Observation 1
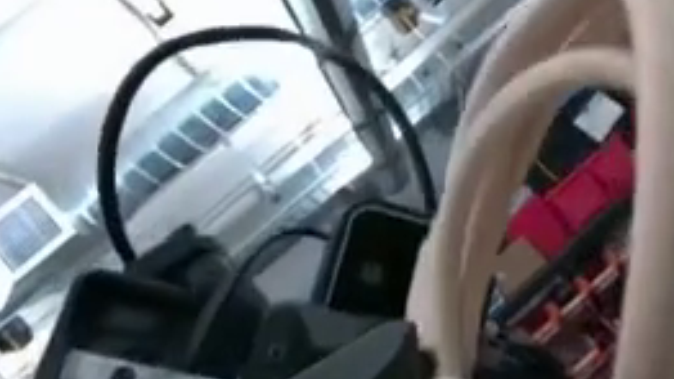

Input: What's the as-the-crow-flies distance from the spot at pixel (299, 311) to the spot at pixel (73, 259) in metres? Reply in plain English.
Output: About 4.06 metres, straight-line.
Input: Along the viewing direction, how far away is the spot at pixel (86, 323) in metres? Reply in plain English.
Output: Estimated at 0.25 metres.
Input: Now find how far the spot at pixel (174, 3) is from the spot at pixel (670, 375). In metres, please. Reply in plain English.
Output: About 3.70 metres apart.
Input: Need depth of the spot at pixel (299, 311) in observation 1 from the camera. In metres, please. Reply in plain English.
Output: 0.25 metres.
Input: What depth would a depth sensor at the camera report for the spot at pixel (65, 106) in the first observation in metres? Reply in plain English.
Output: 3.68 metres from the camera.
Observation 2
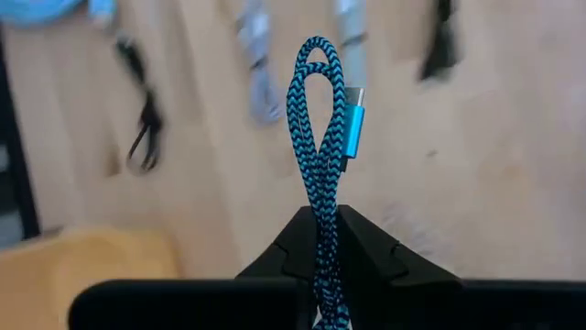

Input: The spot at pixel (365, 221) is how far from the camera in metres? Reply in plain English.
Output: Its depth is about 0.09 metres.
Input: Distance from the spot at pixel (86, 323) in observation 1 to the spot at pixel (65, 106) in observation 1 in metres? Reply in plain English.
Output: About 3.59 metres.
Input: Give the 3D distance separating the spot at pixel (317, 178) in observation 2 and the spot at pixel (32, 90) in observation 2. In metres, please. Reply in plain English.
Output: Approximately 0.35 metres.
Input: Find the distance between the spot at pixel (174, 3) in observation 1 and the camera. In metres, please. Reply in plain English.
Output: It's about 3.63 metres away.
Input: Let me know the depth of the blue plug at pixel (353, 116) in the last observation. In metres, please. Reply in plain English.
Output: I'd estimate 0.10 metres.
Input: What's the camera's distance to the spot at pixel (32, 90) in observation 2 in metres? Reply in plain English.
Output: It's 0.30 metres away.
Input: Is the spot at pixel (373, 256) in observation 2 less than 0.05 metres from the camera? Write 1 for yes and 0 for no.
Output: 0
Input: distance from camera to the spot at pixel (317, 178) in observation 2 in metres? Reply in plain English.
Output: It's roughly 0.10 metres from the lens.
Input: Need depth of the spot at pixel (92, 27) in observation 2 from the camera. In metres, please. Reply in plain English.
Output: Somewhere near 0.30 metres.
